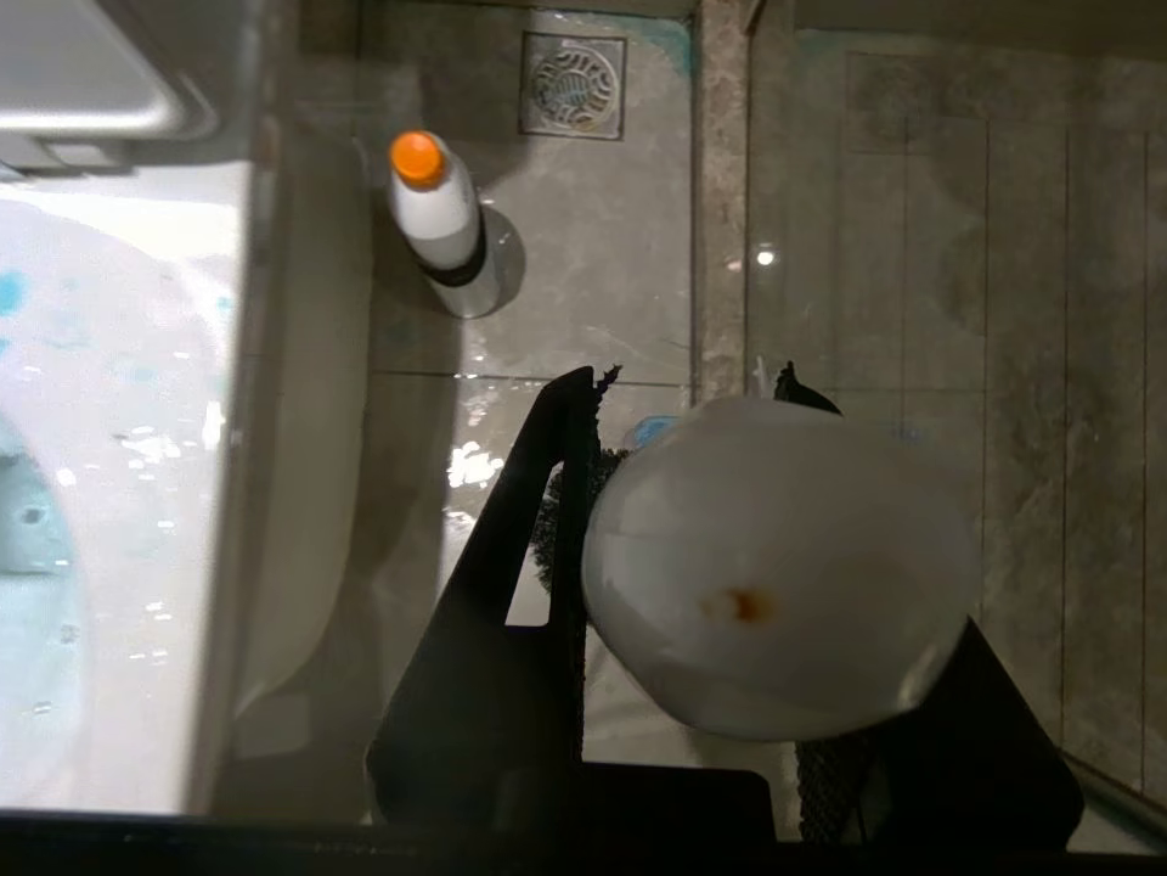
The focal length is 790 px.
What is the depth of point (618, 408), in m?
0.74
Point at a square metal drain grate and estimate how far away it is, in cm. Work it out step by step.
Position in the image: (573, 82)
Edges: (521, 83), (623, 89)
Size in the image = sqrt((623 - 521)^2 + (89 - 83)^2) = 102 px
True size ≈ 9.8 cm
Distance = focal length * true size / size in the image = 790 * 9.8 / 102 = 75.9 cm
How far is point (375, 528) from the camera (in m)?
0.73
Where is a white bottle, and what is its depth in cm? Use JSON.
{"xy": [440, 224], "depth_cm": 51.6}
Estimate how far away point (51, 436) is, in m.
0.32
